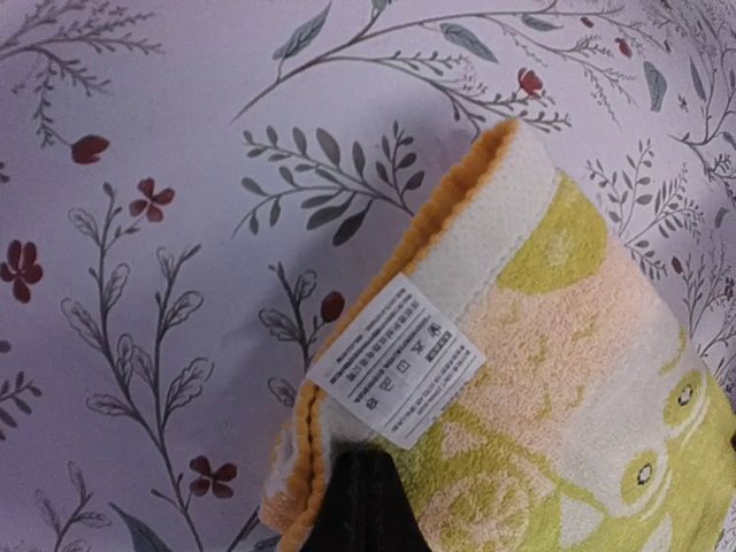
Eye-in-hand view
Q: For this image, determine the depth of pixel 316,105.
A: Approximately 10.3 cm.
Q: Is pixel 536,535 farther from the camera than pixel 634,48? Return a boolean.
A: false
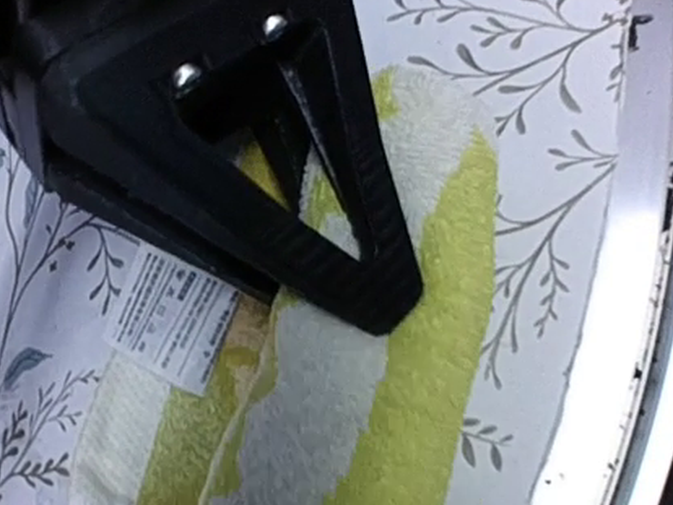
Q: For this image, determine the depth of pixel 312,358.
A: Approximately 11.5 cm.
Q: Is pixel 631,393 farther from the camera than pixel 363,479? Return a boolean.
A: true
